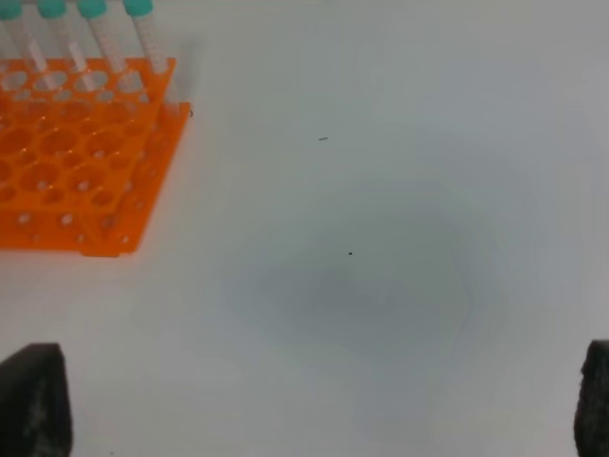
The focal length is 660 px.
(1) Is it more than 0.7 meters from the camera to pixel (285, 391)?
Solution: no
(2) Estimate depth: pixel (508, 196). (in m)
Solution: approximately 0.485 meters
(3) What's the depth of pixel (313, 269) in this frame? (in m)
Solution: approximately 0.461 meters
